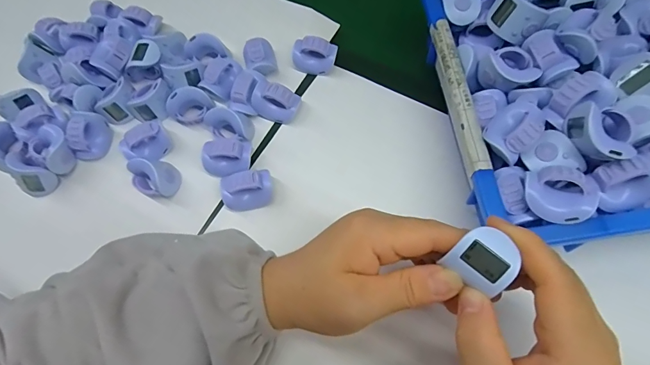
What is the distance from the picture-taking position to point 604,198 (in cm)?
25.2

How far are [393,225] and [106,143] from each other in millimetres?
287

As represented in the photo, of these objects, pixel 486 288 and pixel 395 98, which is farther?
pixel 395 98

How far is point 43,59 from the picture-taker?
383mm

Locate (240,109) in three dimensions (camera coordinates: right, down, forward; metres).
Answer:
(-0.076, -0.066, 0.353)

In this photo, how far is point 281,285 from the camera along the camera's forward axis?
0.23m

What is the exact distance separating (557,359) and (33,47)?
47.9 centimetres

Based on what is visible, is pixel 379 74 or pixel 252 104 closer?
pixel 252 104

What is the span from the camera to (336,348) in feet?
0.96

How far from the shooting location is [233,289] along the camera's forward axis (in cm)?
22.6

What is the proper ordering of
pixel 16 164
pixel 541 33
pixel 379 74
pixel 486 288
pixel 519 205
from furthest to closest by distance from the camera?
pixel 379 74 > pixel 16 164 > pixel 541 33 > pixel 519 205 > pixel 486 288

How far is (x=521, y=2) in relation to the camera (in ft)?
0.97

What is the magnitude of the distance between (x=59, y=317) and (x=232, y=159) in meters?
0.16

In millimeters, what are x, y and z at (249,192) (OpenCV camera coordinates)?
(-60, 8, 313)

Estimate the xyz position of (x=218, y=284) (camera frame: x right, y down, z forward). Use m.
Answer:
(-0.061, 0.058, 0.224)

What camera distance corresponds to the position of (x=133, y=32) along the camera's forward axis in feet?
1.28

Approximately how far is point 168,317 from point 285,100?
199mm

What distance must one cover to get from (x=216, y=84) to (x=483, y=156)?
0.24 metres

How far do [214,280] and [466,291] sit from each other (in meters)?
0.14

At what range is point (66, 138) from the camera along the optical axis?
0.33 m

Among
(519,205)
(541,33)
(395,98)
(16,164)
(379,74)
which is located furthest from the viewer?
(379,74)

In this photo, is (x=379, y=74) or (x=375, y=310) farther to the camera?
(x=379, y=74)

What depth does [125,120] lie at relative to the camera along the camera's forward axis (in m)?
0.37
